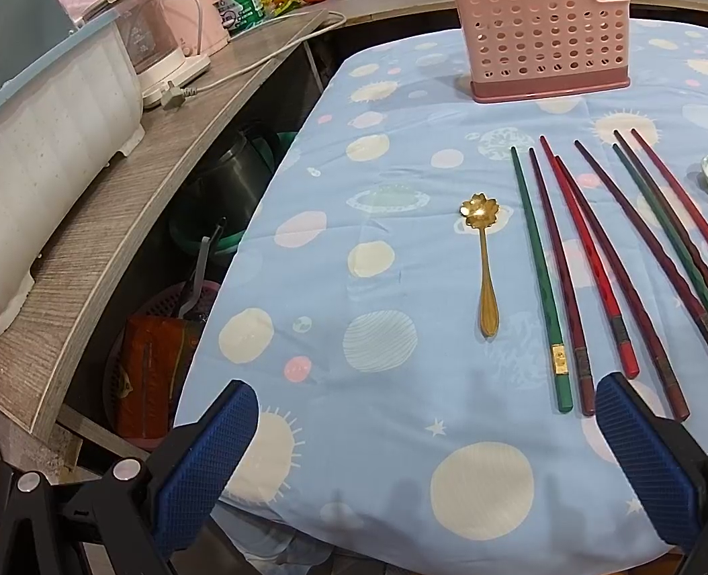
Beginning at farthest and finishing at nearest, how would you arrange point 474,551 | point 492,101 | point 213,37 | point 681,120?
point 213,37 > point 492,101 > point 681,120 > point 474,551

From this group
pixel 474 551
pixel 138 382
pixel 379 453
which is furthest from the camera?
pixel 138 382

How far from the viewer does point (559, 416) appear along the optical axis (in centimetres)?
19.1

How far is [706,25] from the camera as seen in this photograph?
0.472m

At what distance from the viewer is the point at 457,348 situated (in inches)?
9.37

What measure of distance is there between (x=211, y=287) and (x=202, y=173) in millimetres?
188

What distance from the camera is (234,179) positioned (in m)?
0.662

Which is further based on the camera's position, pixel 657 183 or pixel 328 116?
pixel 328 116

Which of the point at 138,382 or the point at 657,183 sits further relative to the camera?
the point at 138,382

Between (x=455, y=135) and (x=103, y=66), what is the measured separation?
16.47 inches

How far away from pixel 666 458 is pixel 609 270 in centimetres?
20.2

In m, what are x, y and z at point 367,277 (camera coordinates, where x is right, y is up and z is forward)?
(0.010, 0.007, 0.296)

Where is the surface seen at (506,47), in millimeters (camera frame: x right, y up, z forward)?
(146, 242, 343)

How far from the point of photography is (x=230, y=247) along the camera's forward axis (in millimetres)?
655

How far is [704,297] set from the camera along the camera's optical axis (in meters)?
0.187

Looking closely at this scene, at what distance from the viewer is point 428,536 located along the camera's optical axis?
0.594 feet

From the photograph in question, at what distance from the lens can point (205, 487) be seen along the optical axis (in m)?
0.085

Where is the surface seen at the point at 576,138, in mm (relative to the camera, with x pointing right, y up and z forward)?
(198, 134, 316)

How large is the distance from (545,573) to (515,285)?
0.177 metres

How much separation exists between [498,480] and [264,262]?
0.247 meters

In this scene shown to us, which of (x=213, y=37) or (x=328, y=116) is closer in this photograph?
(x=328, y=116)

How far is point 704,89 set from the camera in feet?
0.984

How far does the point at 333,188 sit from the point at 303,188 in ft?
0.111
